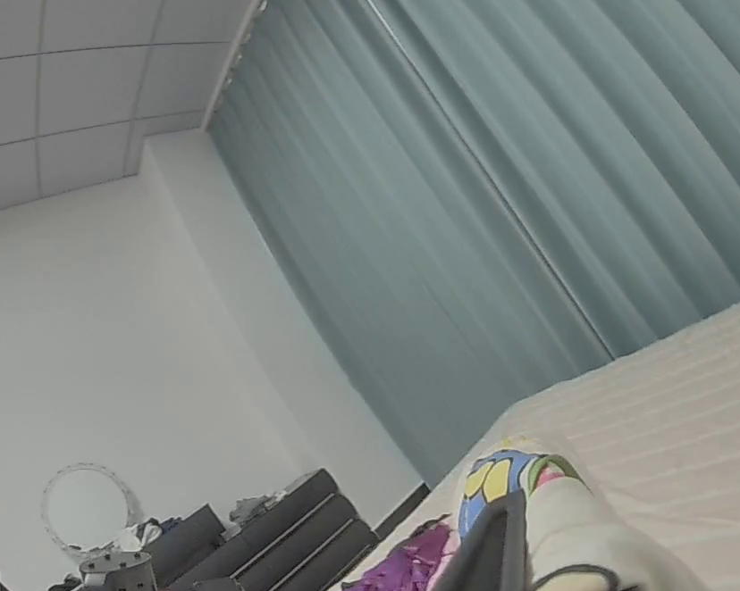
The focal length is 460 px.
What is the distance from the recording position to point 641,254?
1391mm

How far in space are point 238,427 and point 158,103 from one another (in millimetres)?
2058

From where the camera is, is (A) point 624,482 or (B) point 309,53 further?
(B) point 309,53

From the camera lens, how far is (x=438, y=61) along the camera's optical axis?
5.637ft

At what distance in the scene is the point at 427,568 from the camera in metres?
0.727

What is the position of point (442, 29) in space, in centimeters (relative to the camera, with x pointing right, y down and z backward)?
(23.7, -105.1, -164.9)

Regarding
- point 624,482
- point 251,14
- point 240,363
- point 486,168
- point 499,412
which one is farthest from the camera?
point 240,363

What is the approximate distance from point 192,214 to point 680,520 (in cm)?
306.6

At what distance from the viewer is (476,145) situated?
5.671 feet

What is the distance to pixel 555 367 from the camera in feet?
5.946

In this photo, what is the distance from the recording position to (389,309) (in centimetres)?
247.8

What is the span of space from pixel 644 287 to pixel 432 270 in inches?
38.97

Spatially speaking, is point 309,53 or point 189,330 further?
point 189,330

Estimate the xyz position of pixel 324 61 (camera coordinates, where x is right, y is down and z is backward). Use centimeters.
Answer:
(-27.6, -115.6, -220.9)

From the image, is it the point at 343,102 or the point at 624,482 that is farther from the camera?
the point at 343,102

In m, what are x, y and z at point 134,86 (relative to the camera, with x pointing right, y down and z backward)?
(-1.457, -1.171, -2.574)

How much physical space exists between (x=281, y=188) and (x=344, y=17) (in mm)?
1119

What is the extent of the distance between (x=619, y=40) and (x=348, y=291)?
1910 millimetres

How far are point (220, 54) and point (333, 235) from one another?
4.527ft

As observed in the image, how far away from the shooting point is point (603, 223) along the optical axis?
57.25 inches

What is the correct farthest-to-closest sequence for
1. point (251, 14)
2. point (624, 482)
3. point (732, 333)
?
point (251, 14) → point (732, 333) → point (624, 482)

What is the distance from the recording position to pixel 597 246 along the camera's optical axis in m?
1.505

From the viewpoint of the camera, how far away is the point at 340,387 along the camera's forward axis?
2965mm
